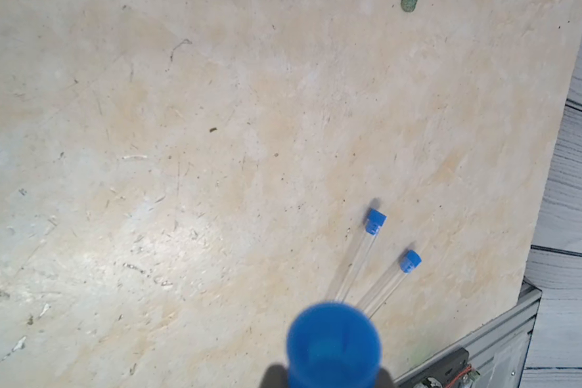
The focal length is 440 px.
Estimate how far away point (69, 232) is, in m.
0.26
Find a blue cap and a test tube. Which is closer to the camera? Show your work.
Blue cap: pixel (349, 373), depth ≈ 7.3 cm
Test tube: pixel (410, 258), depth ≈ 46.6 cm
Compare the depths: 7.3 < 46.6
Closer to the camera: blue cap
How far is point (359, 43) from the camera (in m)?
0.35
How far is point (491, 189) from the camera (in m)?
0.55
